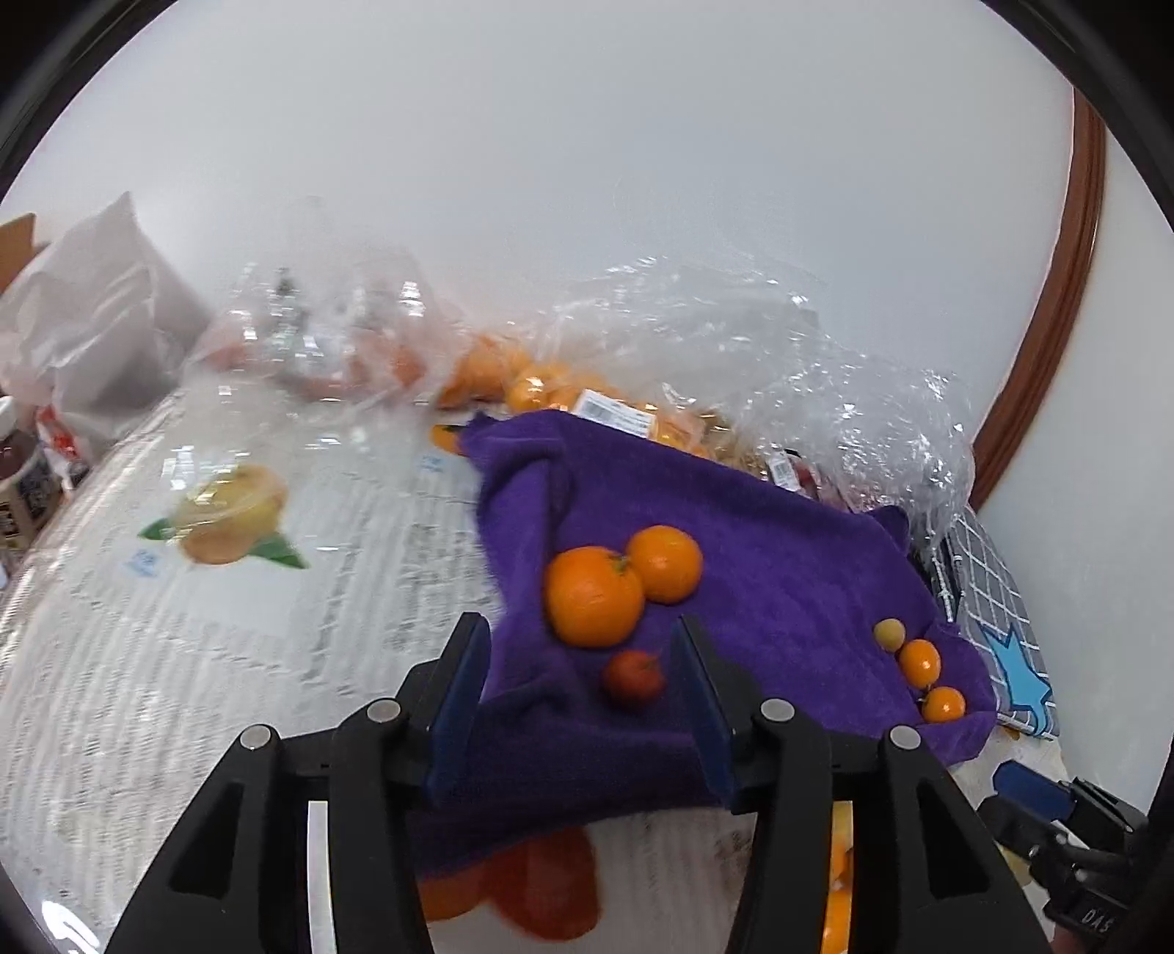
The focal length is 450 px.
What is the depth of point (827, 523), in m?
0.336
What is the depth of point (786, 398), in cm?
37.9
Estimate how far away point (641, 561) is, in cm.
21.4
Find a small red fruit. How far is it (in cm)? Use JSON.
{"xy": [633, 680], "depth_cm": 16.3}
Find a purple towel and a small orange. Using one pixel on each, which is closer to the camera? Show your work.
Purple towel: pixel (797, 584), depth: about 28.7 cm
Small orange: pixel (593, 591), depth: about 17.2 cm
Depths: 17.2 < 28.7
Closer to the camera: small orange
